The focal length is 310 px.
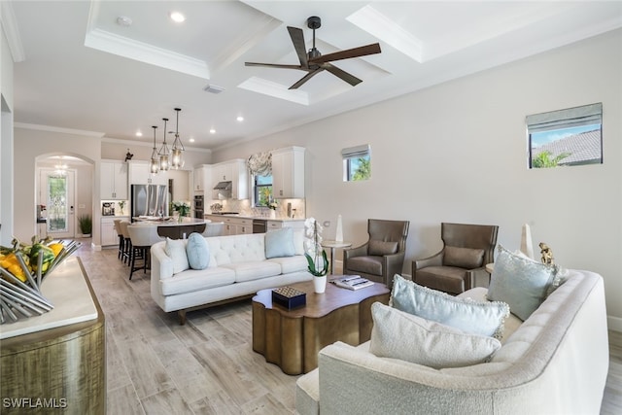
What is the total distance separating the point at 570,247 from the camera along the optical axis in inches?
133

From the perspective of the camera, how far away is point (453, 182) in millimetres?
4316

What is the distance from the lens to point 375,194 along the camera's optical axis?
5.32 meters

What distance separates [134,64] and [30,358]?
398 centimetres

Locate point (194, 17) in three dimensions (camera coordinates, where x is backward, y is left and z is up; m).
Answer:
(-3.19, 1.20, 1.97)

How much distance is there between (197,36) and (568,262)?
16.1 ft

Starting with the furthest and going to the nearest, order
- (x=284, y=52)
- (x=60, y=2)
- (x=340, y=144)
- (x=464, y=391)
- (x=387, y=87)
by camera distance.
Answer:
(x=340, y=144)
(x=387, y=87)
(x=284, y=52)
(x=60, y=2)
(x=464, y=391)

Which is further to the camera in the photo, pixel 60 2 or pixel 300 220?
pixel 300 220

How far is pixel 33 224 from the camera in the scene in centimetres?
699

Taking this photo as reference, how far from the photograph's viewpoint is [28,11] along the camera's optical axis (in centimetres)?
284

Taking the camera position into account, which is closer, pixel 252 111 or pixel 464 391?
pixel 464 391

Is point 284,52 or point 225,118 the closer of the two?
point 284,52

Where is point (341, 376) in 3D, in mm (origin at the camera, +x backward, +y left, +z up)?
(-1114, -111, -612)

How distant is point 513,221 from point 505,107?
1.41 metres

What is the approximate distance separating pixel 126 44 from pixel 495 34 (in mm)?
4243

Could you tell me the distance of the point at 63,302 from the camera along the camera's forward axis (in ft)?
4.08

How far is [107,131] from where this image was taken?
776 centimetres

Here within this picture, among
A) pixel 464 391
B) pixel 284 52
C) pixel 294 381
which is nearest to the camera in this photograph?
pixel 464 391

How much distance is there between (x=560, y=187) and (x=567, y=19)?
169cm

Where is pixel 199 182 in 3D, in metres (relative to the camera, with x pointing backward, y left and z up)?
(-9.73, 3.51, 0.80)

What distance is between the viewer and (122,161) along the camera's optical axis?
28.7 ft

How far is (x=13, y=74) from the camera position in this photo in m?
4.02

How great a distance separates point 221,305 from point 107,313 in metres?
1.29
